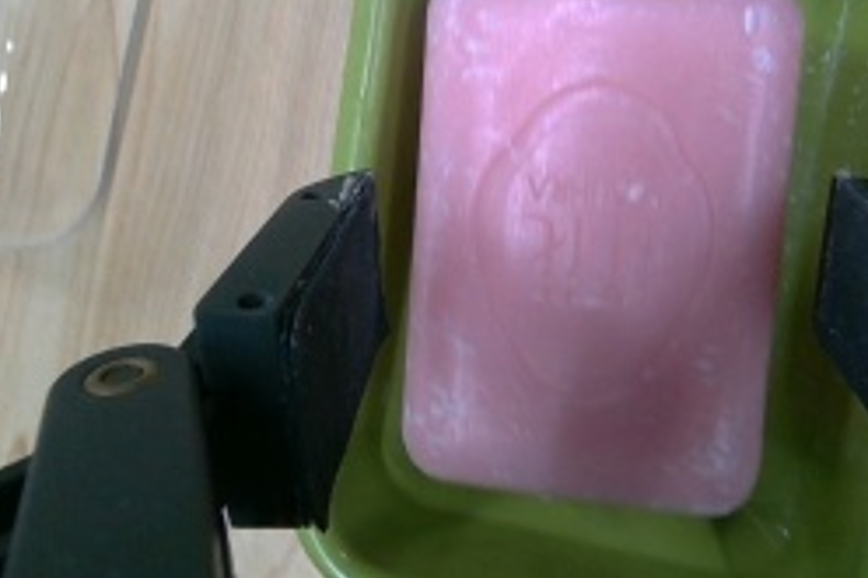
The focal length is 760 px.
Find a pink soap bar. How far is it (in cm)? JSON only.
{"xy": [610, 85], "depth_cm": 8.6}
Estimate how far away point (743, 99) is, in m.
0.08
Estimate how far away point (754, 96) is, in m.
0.08
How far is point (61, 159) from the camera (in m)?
0.16
